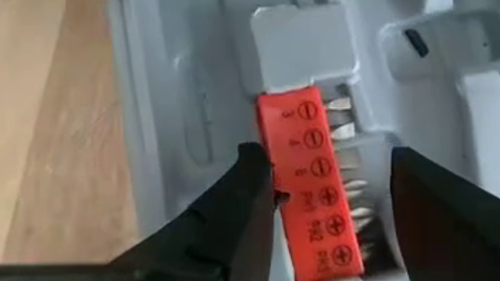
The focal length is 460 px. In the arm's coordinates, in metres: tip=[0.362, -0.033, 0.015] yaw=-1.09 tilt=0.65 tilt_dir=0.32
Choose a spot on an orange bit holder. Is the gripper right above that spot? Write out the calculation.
Orange bit holder: at (312, 187)
Spot straight below the gripper: (335, 171)
Error right in the image ≈ -0.005 m
Error up in the image ≈ -0.004 m
Image right, in the arm's axes = (cos(yaw), sin(yaw)) = (cos(-1.09), sin(-1.09)) = (0.462, -0.887)
Image up, in the arm's axes = (-sin(yaw), cos(yaw)) = (0.887, 0.462)
Move = error right × image right + error up × image up = -0.005 × (0.462, -0.887) + (-0.004) × (0.887, 0.462) = (-0.006, 0.003) m
New position = tip + move = (0.362, -0.033) + (-0.006, 0.003) = (0.356, -0.030) m
Length of the move = √((-0.006)² + 0.003²) = 0.007 m
Lined up (within 0.02 m)? 0.007 < 0.02, so yes
